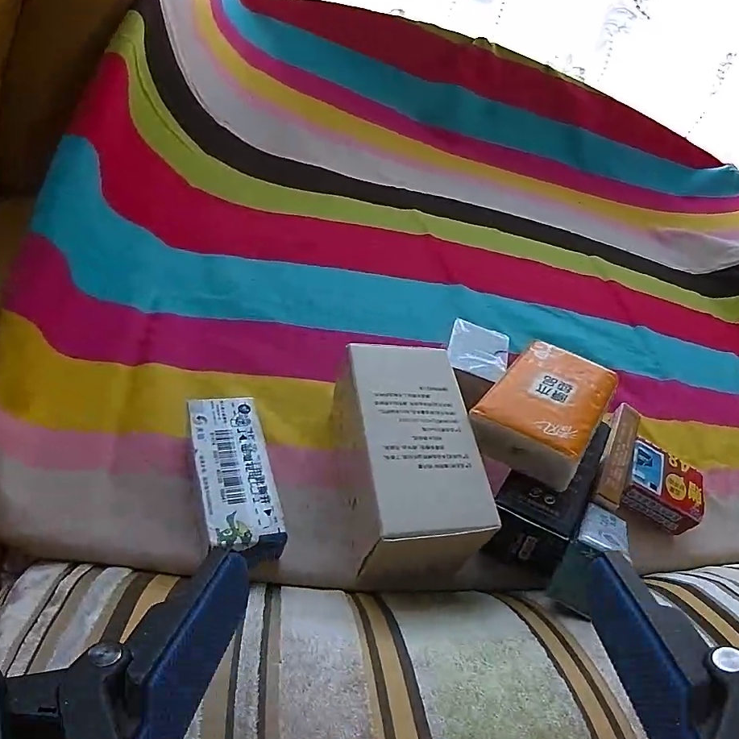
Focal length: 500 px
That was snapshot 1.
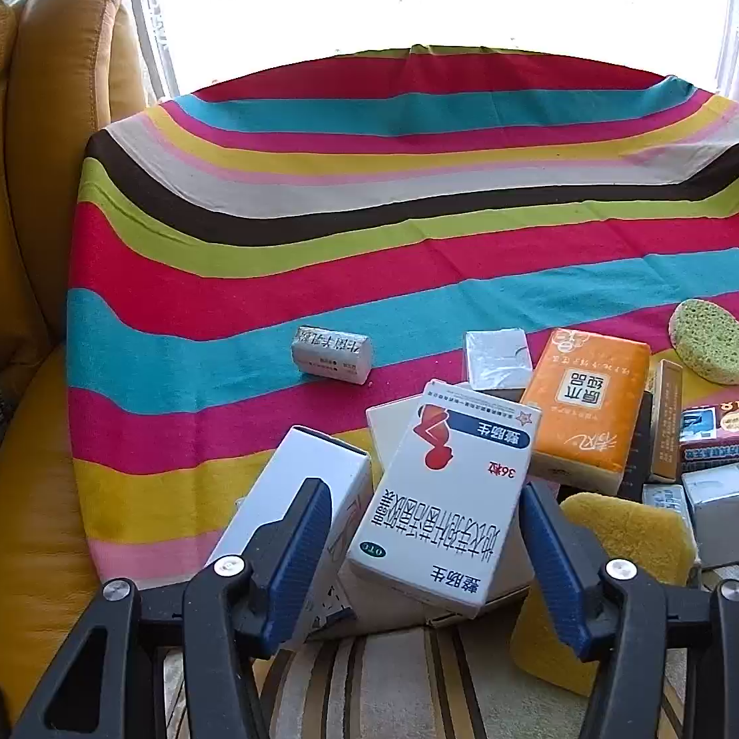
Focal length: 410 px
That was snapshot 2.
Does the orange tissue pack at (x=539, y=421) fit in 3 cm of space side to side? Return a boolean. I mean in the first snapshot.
false
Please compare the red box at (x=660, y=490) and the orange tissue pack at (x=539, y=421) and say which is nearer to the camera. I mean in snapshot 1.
The orange tissue pack is closer to the camera.
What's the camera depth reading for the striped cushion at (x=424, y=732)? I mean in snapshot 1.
Depth: 12.2 cm.
